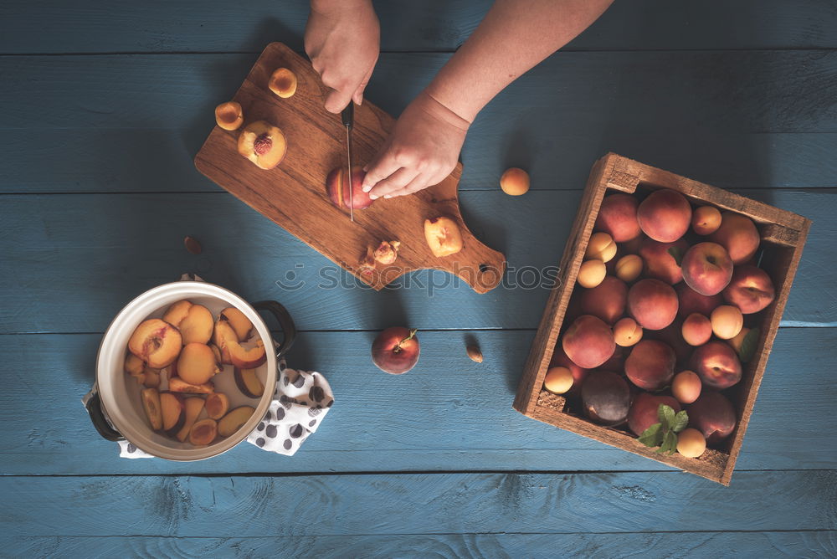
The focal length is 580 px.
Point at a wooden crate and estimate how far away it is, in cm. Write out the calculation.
Position in the image: (548, 331)
Edge pixels: (598, 464), (724, 191)
Apparent size = √((724 − 598)² + (464 − 191)²) = 301 px
Physical size ≈ 36.9 cm
Distance from the camera = focal length × physical size / apparent size = 580 × 36.9 / 301 = 71.1 cm
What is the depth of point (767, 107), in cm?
81.7
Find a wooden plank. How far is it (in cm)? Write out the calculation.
Position in the image: (315, 163)
Edge pixels: (233, 98), (491, 289)
Apparent size = √((491 − 233)² + (289 − 98)²) = 321 px
Physical size ≈ 43.6 cm
Distance from the camera = focal length × physical size / apparent size = 580 × 43.6 / 321 = 78.8 cm
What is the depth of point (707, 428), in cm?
71.4
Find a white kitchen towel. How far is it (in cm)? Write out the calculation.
Position in the image: (280, 417)
Edge pixels: (122, 457), (333, 397)
Apparent size = √((333 − 122)² + (457 − 397)²) = 219 px
Physical size ≈ 29.9 cm
Distance from the camera = focal length × physical size / apparent size = 580 × 29.9 / 219 = 79.2 cm
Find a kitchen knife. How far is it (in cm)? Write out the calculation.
Position in the image: (349, 125)
Edge pixels: (349, 101), (351, 220)
Apparent size = √((351 − 349)² + (220 − 101)²) = 119 px
Physical size ≈ 15.4 cm
Distance from the camera = focal length × physical size / apparent size = 580 × 15.4 / 119 = 75.1 cm
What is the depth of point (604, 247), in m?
0.72
